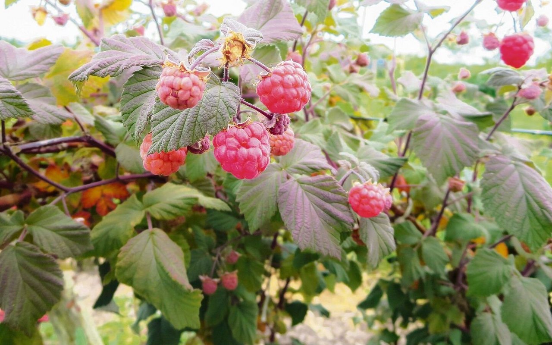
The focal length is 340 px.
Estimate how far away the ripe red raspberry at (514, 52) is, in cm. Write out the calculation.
Opposite edges: (516, 33), (516, 68)
Real size ≈ 2.3 cm
Size in the image = 68 − 33 = 35 px
Distance = focal length × real size / size in the image = 340 × 2.3 / 35 = 22.3 cm
